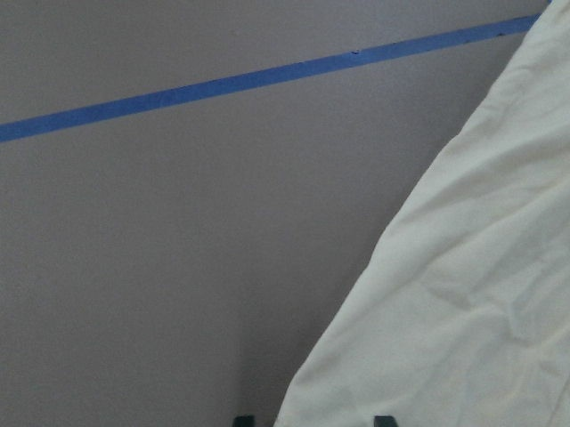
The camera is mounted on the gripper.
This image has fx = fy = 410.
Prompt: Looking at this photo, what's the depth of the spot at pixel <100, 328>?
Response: 170 mm

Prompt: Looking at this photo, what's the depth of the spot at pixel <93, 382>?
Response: 163 mm

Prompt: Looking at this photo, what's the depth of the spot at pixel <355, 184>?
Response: 199 mm

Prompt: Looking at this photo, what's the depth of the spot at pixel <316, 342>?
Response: 174 mm

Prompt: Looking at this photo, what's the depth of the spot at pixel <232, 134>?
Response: 204 mm

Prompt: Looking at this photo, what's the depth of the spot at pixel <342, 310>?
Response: 173 mm

